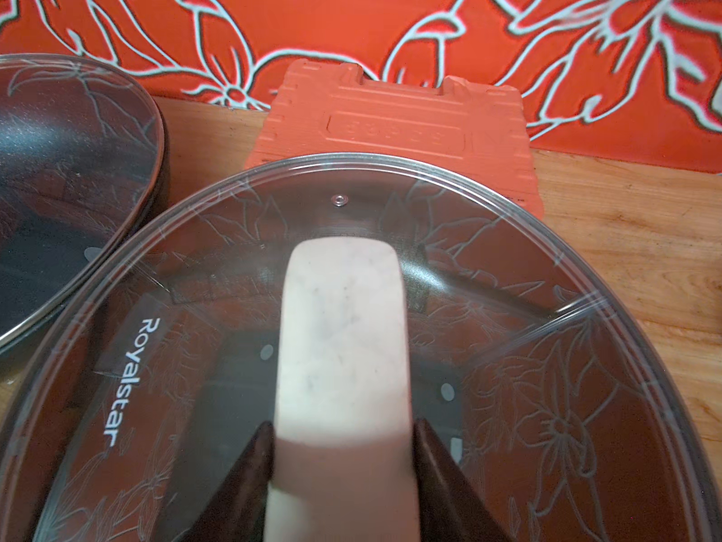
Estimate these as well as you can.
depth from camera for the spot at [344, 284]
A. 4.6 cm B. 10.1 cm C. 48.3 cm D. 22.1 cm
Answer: B
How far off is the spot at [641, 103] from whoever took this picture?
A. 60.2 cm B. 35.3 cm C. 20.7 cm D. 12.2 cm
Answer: B
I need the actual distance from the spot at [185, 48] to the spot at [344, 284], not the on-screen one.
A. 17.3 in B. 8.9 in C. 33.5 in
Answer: A
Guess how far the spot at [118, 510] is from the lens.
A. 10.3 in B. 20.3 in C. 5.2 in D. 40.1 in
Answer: C
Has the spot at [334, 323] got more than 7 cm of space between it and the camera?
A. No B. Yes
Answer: B
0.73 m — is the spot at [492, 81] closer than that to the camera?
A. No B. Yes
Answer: B
